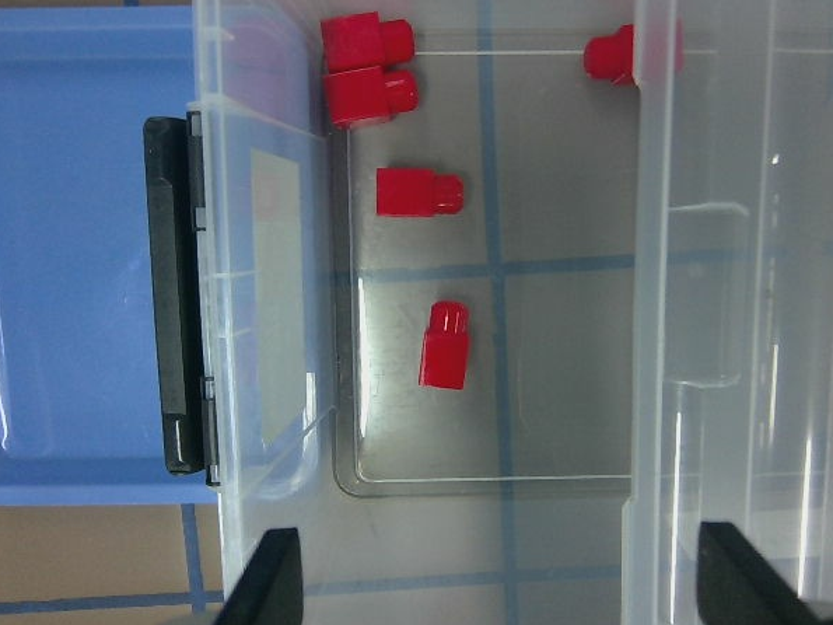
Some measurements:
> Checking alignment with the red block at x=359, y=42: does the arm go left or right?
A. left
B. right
A.
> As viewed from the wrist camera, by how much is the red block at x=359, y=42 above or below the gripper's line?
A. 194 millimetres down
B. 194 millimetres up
B.
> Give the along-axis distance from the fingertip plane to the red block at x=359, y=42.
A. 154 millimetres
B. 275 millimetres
B.
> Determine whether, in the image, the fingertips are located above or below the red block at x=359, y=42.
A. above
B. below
B.
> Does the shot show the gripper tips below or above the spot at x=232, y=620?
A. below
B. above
B.
